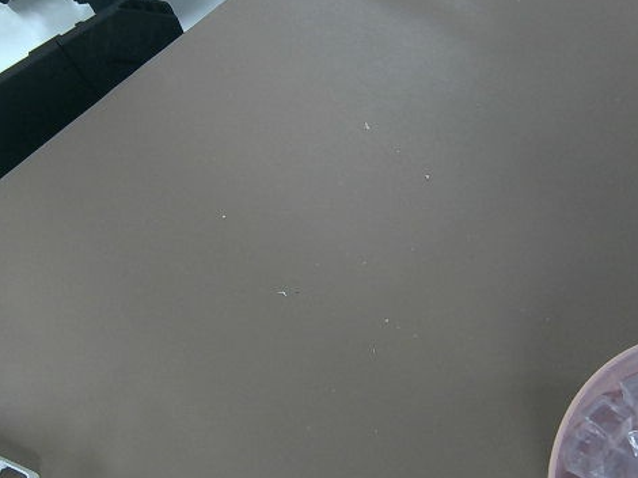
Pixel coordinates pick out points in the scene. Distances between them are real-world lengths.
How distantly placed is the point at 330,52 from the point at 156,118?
0.560ft

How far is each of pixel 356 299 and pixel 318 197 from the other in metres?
0.094

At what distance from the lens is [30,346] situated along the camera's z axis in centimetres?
50.9

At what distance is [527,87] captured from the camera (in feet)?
1.794

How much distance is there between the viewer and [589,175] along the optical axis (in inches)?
20.10

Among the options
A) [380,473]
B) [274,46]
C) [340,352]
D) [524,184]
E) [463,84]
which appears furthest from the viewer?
[274,46]

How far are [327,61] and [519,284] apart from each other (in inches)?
10.37

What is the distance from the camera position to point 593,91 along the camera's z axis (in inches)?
21.18

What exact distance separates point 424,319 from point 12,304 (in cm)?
33.6

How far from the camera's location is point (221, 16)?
611 millimetres

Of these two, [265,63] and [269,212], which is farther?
[265,63]

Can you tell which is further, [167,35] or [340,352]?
[167,35]

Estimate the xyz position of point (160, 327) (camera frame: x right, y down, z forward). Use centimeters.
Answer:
(-12.5, 7.1, 50.3)

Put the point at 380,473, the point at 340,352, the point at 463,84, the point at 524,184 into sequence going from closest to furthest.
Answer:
1. the point at 380,473
2. the point at 340,352
3. the point at 524,184
4. the point at 463,84

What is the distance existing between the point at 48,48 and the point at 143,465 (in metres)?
0.364

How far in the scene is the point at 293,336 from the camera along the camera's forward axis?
48.9 centimetres

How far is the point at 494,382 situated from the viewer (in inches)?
18.13

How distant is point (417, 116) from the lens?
54.9 centimetres

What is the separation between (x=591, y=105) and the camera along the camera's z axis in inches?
21.02

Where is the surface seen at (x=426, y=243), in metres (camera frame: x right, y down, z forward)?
(0.086, 0.004, 0.505)

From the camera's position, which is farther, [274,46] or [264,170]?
[274,46]

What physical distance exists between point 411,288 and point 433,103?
170mm

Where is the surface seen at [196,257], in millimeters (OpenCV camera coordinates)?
(-101, 15, 522)
